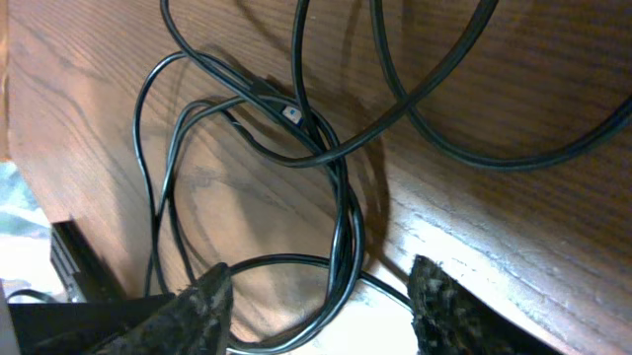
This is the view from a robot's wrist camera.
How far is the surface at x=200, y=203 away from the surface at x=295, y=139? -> 9.9 centimeters
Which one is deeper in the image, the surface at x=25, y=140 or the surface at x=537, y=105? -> the surface at x=25, y=140
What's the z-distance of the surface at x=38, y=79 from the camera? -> 45.7 centimeters
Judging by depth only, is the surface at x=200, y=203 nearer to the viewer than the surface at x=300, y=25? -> no
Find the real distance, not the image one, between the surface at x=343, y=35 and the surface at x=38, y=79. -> 52.1 centimeters
